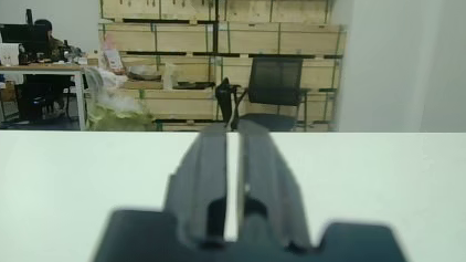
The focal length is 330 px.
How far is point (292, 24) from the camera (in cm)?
254.9
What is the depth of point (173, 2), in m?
2.663
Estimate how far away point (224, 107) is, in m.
2.321
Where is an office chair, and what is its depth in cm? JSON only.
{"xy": [268, 87], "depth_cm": 242.6}
